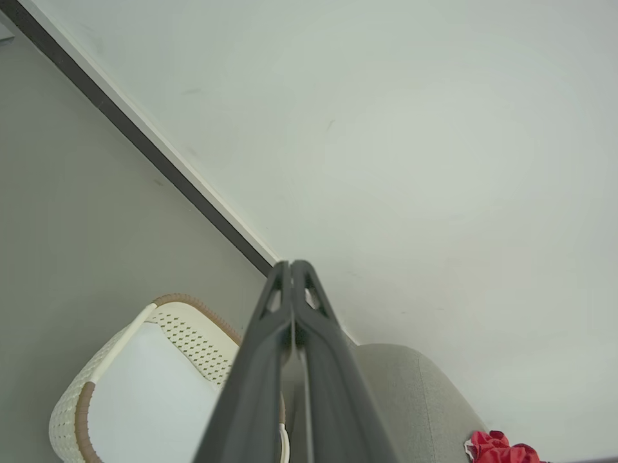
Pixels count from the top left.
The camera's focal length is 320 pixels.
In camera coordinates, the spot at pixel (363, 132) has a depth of 63 cm.
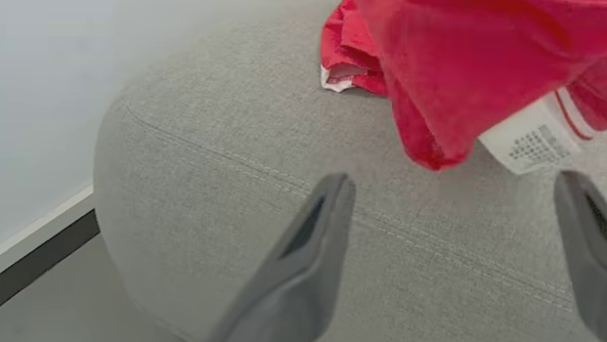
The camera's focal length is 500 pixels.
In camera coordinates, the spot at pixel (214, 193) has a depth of 40 cm.
